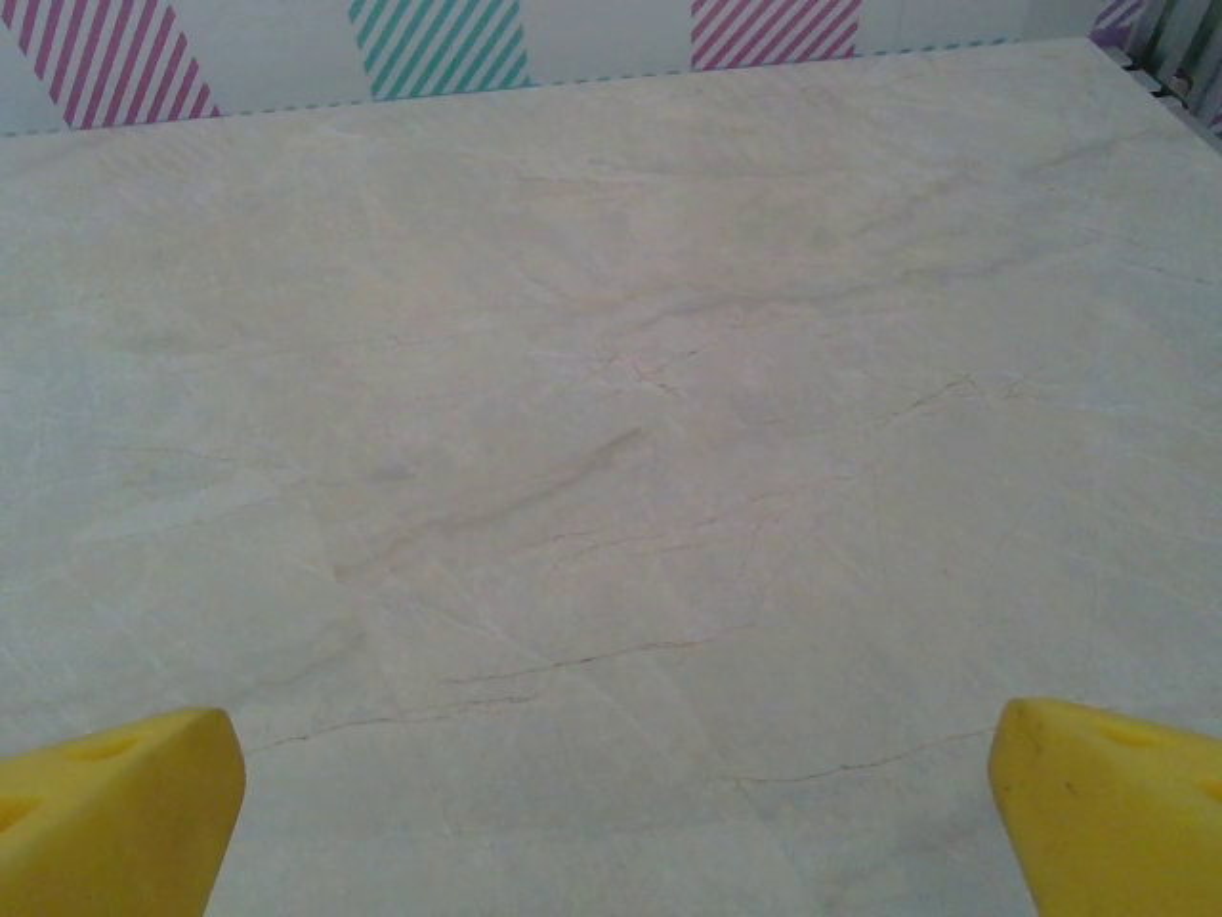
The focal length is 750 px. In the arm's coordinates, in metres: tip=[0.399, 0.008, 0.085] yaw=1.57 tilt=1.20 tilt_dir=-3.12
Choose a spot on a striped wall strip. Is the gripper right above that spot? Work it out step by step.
Striped wall strip: pixel (440, 41)
Going straight down, the gripper lands at: (636, 888)
Offset right in the picture: about -0.088 m
Offset up in the picture: about 0.386 m
Picture right, in the arm's axes = (cos(yaw), sin(yaw)) = (cos(1.57), sin(1.57)) = (0.001, 1.000)
Picture up, in the arm's axes = (-sin(yaw), cos(yaw)) = (-1.000, 0.001)
Move = offset right * picture right + offset up * picture up = -0.088 * (0.001, 1.000) + 0.386 * (-1.000, 0.001) = (-0.386, -0.088) m
Goal = tip + move = (0.399, 0.008) + (-0.386, -0.088) = (0.013, -0.080) m
Length of the move = sqrt((-0.386)^2 + (-0.088)^2) = 0.396 m
Lined up (within 0.02 m)? 0.396 >= 0.02, so no
